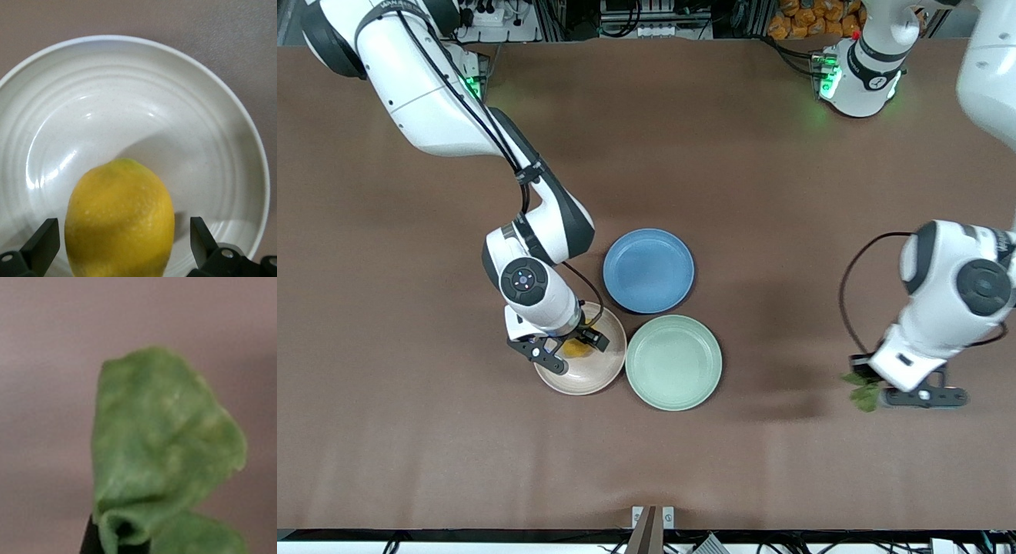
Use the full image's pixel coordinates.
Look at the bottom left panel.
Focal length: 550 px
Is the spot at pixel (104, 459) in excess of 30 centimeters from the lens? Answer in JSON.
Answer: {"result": false}
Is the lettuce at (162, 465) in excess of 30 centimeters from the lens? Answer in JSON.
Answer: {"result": false}
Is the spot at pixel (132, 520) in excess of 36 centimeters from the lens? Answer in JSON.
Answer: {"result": false}
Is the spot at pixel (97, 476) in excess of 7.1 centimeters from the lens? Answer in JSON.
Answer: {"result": true}
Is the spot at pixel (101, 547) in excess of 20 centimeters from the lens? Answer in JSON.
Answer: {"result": false}
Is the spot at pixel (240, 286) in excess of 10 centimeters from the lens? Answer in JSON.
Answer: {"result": true}
